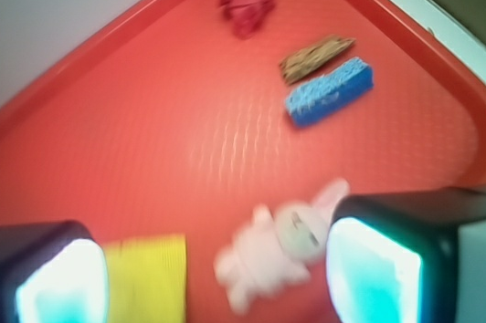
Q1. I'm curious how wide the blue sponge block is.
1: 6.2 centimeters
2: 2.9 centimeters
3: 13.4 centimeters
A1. 2: 2.9 centimeters

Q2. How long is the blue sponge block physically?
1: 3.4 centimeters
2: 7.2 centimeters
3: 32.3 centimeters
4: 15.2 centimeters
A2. 2: 7.2 centimeters

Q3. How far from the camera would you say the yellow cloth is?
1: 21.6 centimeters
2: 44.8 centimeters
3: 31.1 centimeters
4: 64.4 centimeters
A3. 1: 21.6 centimeters

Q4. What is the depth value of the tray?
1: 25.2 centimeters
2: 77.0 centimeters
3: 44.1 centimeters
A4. 1: 25.2 centimeters

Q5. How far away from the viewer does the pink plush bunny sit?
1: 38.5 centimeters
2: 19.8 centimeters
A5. 2: 19.8 centimeters

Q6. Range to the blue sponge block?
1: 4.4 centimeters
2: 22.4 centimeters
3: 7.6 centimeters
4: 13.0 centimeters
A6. 2: 22.4 centimeters

